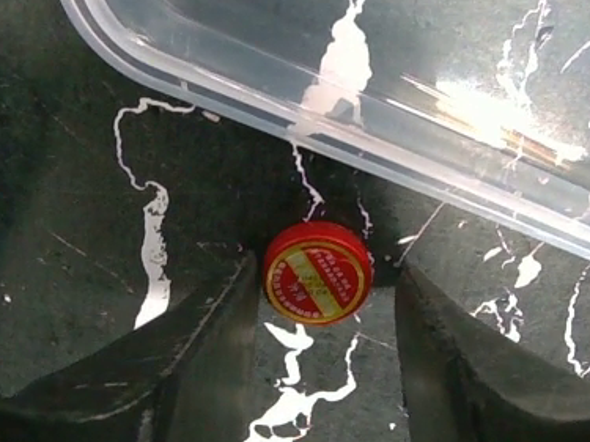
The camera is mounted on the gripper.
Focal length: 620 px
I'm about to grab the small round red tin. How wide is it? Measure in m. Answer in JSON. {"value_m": 0.025}
